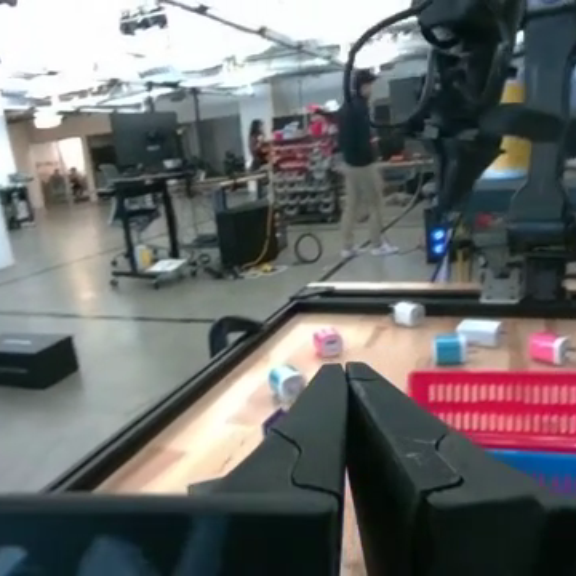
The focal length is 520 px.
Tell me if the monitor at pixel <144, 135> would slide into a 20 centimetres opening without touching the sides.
No.
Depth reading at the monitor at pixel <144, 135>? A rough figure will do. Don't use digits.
Three hundred eighty-one centimetres.
